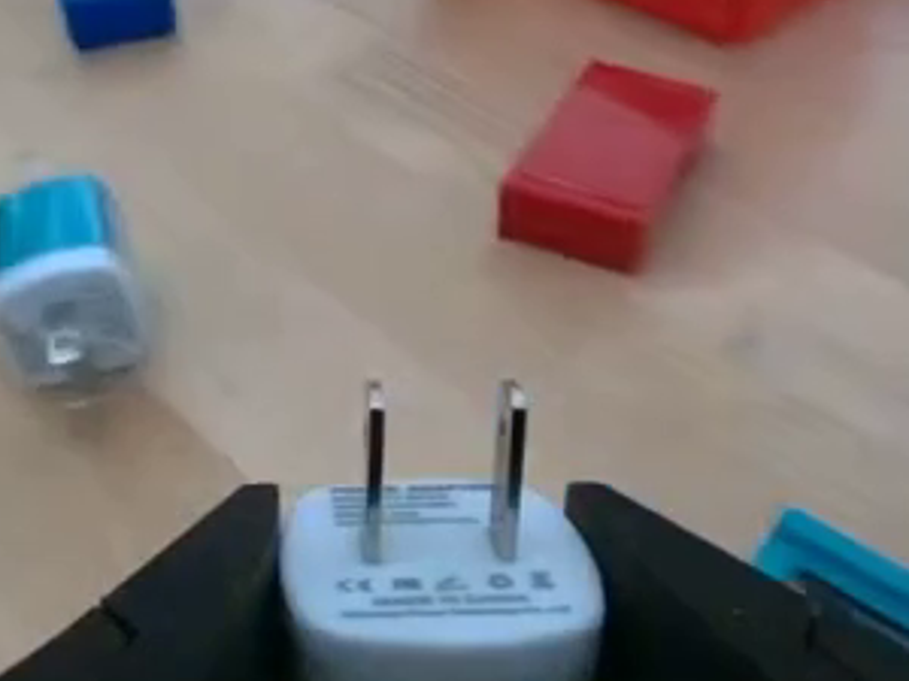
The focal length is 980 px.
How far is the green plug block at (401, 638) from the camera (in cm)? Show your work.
Actual size ≈ 2.7 cm
Edges: (289, 638), (601, 638)
Size in pixels = 601 - 289 = 312 px
Depth = focal length * actual size / size in pixels = 980 * 2.7 / 312 = 8.5 cm
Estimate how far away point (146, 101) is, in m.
0.294
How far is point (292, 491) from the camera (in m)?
0.191
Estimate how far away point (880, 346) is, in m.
0.209
